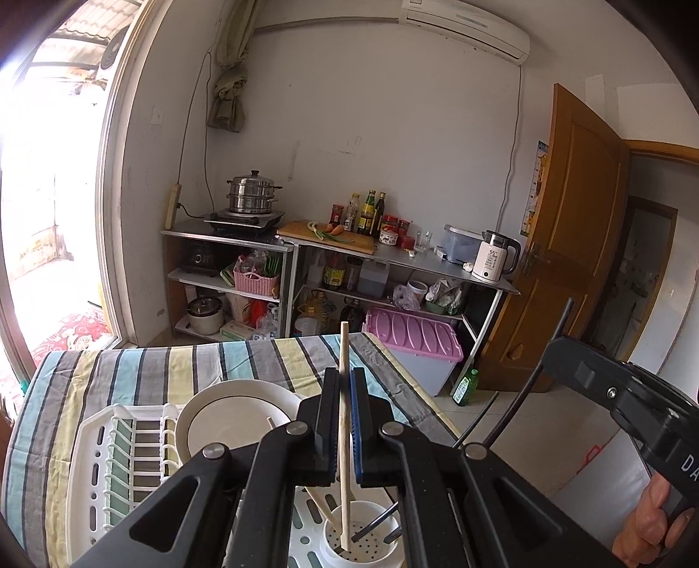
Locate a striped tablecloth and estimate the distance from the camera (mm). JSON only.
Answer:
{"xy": [175, 363], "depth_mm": 387}

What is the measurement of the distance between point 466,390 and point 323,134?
1691mm

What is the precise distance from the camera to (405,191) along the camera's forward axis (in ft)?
4.71

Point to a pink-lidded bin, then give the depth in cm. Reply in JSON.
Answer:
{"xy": [415, 341], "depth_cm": 135.5}

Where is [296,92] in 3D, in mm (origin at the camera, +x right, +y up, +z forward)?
(-296, 1282, 1213)

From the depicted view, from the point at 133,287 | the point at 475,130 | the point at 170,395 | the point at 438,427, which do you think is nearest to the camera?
the point at 170,395

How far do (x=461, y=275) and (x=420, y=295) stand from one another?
37.3 cm

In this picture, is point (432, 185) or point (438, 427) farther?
point (432, 185)

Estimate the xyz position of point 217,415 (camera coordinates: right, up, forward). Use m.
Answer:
(-0.144, -0.122, 0.257)

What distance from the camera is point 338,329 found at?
1738 millimetres

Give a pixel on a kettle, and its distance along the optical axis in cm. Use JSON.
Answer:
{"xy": [496, 256], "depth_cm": 110.4}

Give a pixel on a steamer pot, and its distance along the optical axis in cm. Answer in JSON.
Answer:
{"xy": [254, 197], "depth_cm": 121.0}

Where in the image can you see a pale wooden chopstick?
(344,437)

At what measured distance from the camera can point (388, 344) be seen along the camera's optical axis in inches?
50.54

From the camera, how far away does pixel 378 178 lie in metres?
1.42

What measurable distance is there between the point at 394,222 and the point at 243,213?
32.52 inches

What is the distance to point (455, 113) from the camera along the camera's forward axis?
1.19 meters

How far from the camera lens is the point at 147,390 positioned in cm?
32.0

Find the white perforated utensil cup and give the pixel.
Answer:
[363, 535]

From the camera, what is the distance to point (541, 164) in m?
1.20

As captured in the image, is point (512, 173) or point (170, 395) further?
point (512, 173)

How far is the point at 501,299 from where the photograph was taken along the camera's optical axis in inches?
51.01

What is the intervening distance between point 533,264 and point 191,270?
1.88 meters
